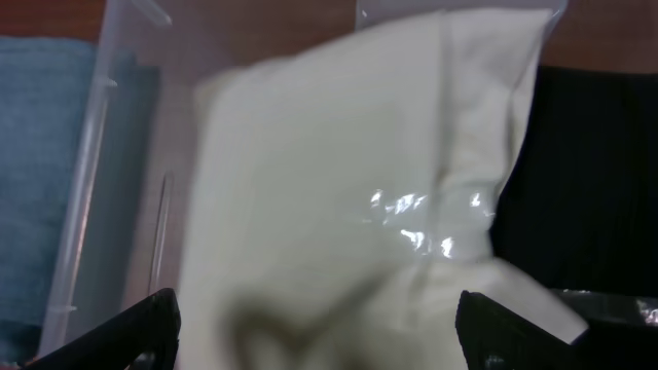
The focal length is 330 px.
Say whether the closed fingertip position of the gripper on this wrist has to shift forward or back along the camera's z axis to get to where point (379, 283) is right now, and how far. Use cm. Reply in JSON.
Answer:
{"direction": "forward", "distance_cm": 8.3}

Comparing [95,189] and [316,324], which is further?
[95,189]

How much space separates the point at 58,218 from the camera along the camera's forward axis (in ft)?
0.726

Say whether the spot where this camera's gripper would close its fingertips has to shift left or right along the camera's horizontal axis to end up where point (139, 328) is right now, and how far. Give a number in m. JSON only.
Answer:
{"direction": "left", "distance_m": 0.041}

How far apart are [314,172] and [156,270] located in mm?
151

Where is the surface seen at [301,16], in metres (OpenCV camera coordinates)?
(-0.020, -0.137, 0.273)

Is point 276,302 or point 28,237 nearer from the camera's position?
point 276,302

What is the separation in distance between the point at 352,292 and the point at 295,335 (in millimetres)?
38

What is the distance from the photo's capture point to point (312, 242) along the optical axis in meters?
0.183

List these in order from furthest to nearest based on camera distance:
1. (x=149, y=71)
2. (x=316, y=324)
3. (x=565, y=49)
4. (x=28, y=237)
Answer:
(x=149, y=71), (x=565, y=49), (x=28, y=237), (x=316, y=324)

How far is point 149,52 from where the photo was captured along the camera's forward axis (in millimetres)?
285

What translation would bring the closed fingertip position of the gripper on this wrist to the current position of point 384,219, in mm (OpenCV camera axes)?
(31, -16, 85)

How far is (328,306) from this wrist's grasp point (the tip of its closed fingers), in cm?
9.0

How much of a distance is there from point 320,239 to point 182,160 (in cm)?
14.4

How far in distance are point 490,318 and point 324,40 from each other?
242 millimetres

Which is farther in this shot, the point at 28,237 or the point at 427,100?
the point at 28,237

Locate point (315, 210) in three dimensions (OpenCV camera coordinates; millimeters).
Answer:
(-6, 15, 186)

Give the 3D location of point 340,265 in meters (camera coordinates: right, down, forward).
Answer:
(0.008, 0.044, 0.180)

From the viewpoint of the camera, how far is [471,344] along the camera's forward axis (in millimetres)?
87

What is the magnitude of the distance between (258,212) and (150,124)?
0.487 ft

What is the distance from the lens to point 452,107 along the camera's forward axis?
18.3 cm

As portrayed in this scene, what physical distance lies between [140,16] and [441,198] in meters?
0.298

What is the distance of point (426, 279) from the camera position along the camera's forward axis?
17.4 centimetres

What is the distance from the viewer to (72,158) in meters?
0.230

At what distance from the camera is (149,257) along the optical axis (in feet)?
0.822

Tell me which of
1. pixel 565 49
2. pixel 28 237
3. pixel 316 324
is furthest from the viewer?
pixel 565 49

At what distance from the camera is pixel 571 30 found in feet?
0.794
